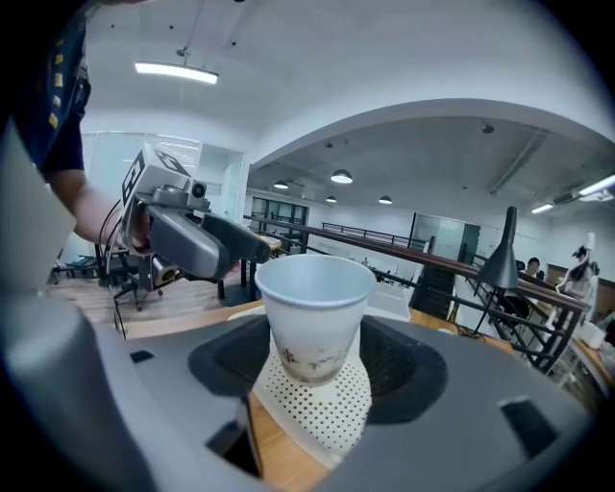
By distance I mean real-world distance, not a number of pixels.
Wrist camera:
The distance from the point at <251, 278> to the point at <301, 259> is 1.7 m.
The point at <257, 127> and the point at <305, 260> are 3.8 m apart.
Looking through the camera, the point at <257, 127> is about 2.6 m away.
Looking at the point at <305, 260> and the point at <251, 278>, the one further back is the point at <251, 278>.
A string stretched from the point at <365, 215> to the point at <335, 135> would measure 5.4 m.
